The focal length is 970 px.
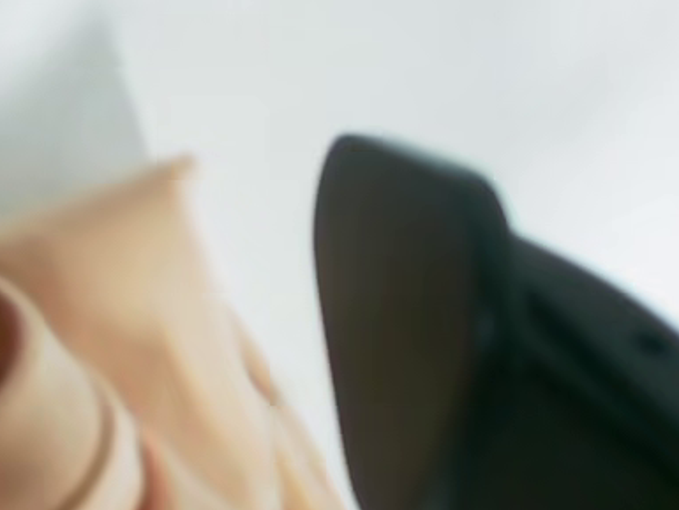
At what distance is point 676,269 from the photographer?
9.35 inches

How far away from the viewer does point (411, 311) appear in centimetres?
9.0

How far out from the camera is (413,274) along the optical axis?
0.09 m

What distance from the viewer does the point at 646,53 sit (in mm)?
239

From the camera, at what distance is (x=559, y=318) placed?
79 mm

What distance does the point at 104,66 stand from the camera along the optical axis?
18.8 centimetres

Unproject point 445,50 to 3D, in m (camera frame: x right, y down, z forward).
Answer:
(0.020, -0.043, 0.219)

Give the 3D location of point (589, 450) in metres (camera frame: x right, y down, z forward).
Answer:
(0.016, 0.014, 0.076)

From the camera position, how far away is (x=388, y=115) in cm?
21.2

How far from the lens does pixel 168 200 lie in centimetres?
18.2

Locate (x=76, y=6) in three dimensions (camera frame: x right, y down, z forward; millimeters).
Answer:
(-51, -50, 186)

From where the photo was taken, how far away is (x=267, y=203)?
0.20 m
